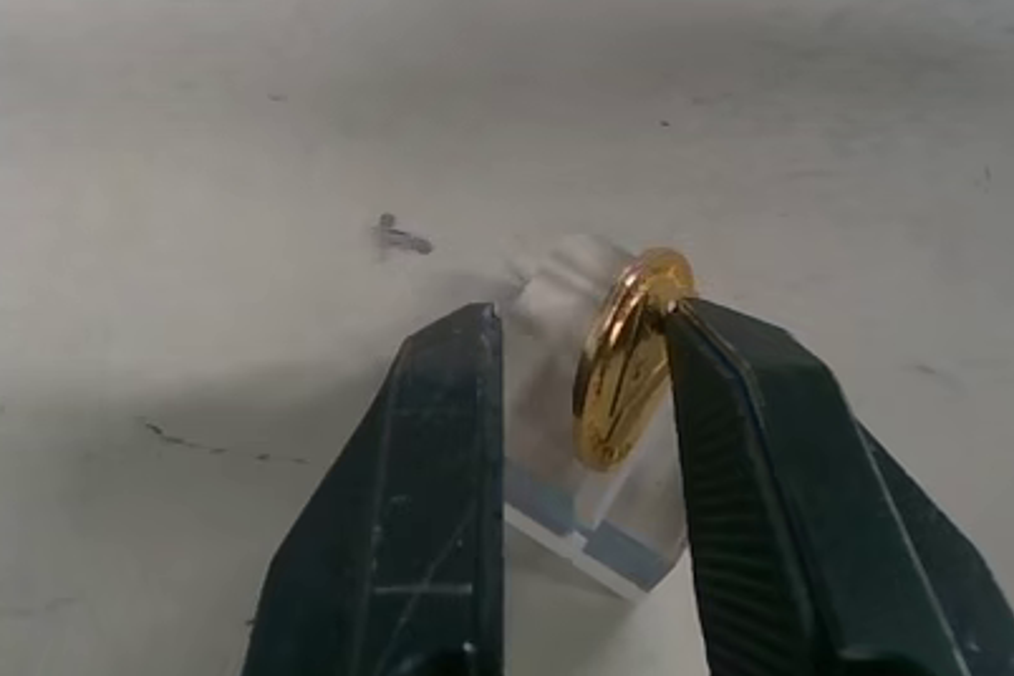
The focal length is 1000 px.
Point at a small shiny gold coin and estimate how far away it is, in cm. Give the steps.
Pixel: (629, 354)
Opposite edges: (590, 468), (663, 248)
Size in the image = √((663 - 590)² + (468 - 248)²) = 232 px
Physical size ≈ 2.4 cm
Depth = focal length × physical size / size in the image = 1000 × 2.4 / 232 = 10.3 cm
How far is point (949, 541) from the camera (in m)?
0.066
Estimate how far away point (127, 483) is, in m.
0.114
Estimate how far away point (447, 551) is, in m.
0.064
